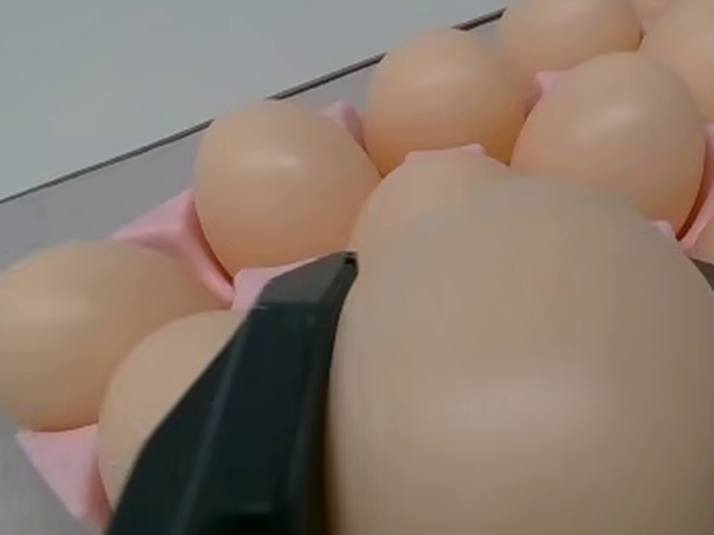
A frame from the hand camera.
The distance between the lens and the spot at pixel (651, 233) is 7.5 centimetres.
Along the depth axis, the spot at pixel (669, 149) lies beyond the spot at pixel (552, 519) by 9.0 centimetres.
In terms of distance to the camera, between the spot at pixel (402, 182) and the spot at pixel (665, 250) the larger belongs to the spot at pixel (402, 182).
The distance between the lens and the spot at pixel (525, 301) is 6.7 centimetres.
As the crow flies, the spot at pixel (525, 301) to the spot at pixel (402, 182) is 7.8 centimetres.
